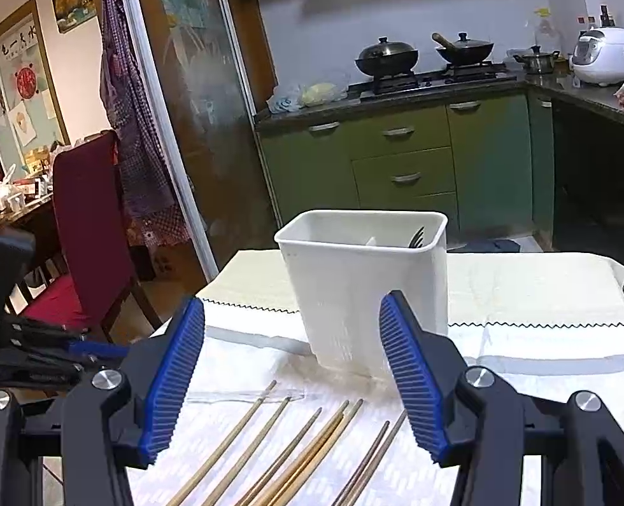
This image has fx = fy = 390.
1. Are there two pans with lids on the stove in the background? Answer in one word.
Yes
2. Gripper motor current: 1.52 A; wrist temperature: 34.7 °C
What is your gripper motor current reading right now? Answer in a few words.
1.52 A
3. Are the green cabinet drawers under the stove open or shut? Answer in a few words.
They are shut.
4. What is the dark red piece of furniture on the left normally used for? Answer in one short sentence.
It is a chair, used for sitting on.
5. For this image, determine the depth of the caddy at (367, 284).
About 314 mm
